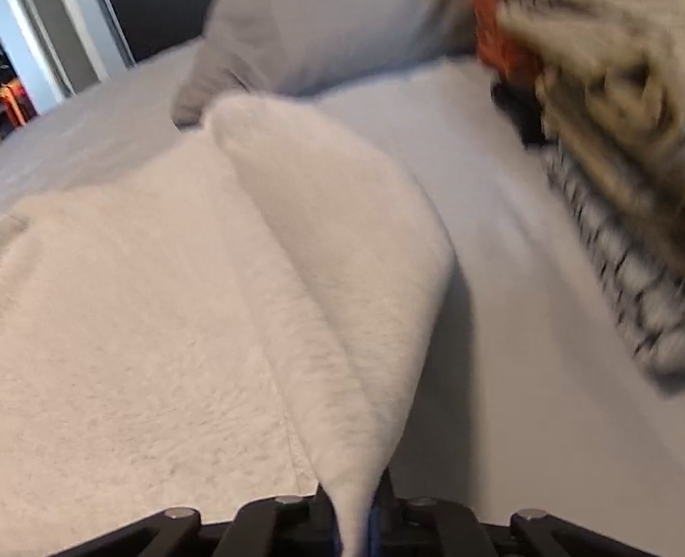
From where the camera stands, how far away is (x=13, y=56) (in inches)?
110.65

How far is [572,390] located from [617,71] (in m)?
0.172

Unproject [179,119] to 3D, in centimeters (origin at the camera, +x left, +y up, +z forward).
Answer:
(24.5, 24.7, 71.4)

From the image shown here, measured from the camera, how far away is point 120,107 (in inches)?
39.95

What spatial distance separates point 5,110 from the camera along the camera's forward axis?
120.88 inches

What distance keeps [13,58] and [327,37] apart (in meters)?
3.455

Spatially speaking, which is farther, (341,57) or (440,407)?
(341,57)

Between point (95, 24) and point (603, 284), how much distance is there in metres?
2.513

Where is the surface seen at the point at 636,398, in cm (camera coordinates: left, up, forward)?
(-16.3, -6.1, 24.0)

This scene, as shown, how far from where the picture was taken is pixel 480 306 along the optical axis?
12.65 inches

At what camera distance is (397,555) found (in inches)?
3.27

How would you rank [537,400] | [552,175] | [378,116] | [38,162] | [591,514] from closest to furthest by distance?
[591,514]
[537,400]
[552,175]
[378,116]
[38,162]

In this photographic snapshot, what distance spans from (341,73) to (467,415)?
0.536 m

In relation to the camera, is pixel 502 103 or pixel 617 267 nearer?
pixel 617 267

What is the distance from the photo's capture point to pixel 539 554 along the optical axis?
67 millimetres

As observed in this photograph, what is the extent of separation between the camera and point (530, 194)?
0.400 metres

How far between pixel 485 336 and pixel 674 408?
12.4cm

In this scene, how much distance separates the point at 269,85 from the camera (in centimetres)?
66.9

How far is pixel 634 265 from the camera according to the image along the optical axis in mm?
248

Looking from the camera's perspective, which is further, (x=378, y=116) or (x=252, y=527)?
(x=378, y=116)

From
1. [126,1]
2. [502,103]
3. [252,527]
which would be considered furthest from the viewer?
[126,1]

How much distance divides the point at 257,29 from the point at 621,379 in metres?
0.716

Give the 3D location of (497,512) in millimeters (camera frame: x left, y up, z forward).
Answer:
(-75, -111, 217)
